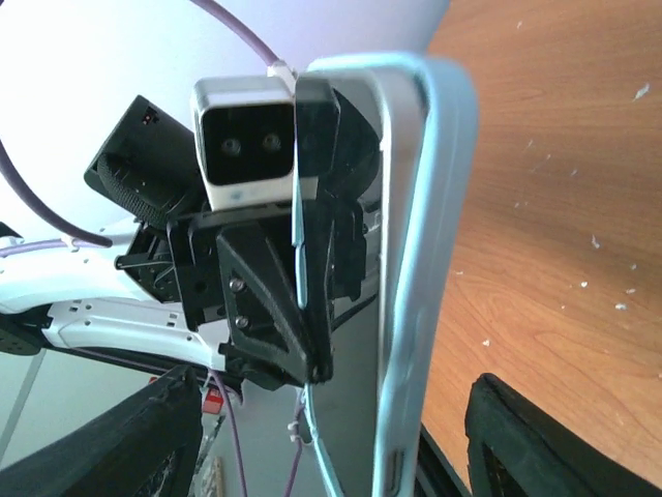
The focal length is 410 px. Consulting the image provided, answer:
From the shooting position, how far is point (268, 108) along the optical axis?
16.7cm

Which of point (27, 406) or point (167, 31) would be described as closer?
point (167, 31)

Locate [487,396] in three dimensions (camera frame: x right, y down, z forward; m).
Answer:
(0.032, 0.030, 0.082)

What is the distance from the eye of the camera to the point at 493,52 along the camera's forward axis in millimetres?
492

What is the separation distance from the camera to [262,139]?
0.177 meters

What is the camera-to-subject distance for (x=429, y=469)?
1.120ft

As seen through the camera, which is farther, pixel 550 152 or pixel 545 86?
pixel 545 86

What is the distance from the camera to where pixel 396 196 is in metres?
0.071

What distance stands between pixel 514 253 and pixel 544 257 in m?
0.031

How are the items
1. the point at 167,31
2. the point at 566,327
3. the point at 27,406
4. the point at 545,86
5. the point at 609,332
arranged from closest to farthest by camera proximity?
the point at 609,332 → the point at 566,327 → the point at 545,86 → the point at 167,31 → the point at 27,406

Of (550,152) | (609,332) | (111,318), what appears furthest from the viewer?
(111,318)

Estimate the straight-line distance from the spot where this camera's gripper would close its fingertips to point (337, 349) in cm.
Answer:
5.9

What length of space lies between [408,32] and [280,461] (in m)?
0.744

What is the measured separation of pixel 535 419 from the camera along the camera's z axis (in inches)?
2.68

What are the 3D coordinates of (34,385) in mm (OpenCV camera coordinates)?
(-637, 299, 861)

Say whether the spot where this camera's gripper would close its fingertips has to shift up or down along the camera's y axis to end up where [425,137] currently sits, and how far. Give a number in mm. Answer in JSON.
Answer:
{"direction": "up", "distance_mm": 51}

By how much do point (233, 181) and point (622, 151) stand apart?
11.18 inches

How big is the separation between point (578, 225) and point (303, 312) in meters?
0.249

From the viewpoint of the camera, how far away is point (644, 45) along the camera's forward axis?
0.311 m

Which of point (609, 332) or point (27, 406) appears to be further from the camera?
point (27, 406)

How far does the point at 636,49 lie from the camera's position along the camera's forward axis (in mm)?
316

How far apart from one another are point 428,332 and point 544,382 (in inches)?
9.88

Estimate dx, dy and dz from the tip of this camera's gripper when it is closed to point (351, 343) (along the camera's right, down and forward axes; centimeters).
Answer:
(0.6, 0.4, 5.7)

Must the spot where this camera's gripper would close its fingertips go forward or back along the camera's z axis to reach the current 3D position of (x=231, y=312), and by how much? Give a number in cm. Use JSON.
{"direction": "forward", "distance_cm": 10.6}

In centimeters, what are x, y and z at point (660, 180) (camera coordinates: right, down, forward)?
(21.7, -4.3, 26.3)

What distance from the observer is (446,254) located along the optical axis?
0.076 metres

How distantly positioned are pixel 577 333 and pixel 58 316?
48.1 cm
